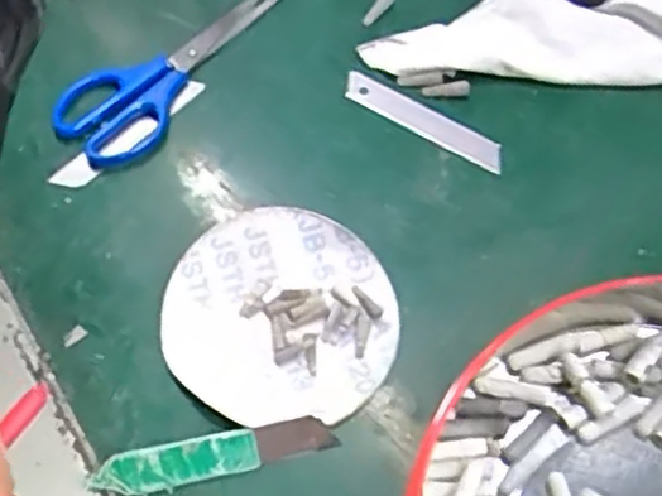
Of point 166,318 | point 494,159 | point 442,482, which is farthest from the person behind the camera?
point 494,159

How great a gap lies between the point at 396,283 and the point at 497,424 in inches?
3.63

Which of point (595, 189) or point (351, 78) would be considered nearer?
point (595, 189)

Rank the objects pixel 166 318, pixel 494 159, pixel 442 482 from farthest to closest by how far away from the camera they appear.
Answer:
pixel 494 159
pixel 166 318
pixel 442 482

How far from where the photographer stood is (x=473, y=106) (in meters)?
0.513

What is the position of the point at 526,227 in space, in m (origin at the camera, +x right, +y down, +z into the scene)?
(0.103, -0.011, 0.468)

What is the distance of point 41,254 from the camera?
46.3 cm

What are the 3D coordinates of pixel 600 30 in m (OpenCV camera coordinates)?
(0.158, -0.128, 0.521)

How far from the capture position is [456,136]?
50.1 cm

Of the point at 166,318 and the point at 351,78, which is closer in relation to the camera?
the point at 166,318

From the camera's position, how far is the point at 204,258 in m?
0.449

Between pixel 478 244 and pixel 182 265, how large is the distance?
156 mm

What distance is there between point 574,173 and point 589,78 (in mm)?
70

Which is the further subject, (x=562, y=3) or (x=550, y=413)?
(x=562, y=3)

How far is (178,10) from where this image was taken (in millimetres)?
554

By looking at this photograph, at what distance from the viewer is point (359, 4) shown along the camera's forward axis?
552 millimetres

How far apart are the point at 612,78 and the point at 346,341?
22.5 cm

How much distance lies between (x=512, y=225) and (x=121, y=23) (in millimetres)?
276

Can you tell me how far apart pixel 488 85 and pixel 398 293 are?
0.147 metres

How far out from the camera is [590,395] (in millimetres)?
408

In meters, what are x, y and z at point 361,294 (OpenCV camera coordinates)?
(0.016, 0.024, 0.449)

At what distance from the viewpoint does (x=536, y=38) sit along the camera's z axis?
52.4 cm

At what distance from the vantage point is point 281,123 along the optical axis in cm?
51.2
